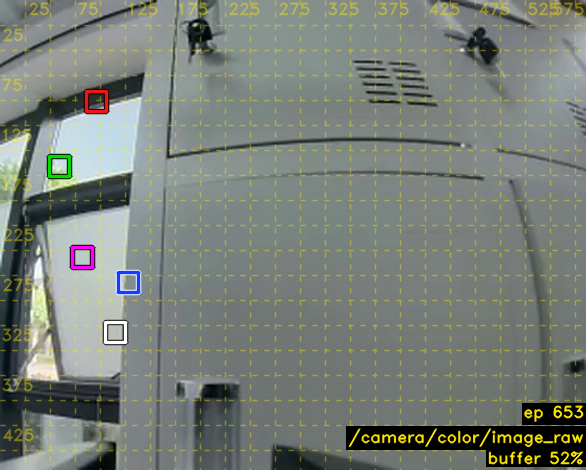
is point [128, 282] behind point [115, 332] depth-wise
no
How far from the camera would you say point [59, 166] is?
Point [59, 166] appears at a camera distance of 1.154 m.
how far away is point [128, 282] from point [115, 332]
A string stretched from point [115, 332] to point [128, 282] would measure 0.973 m.
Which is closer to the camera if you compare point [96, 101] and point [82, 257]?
Of point [96, 101] and point [82, 257], nearest the camera position is point [82, 257].
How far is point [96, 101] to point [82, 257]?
The segment joining point [96, 101] and point [82, 257] has a length of 0.874 m.
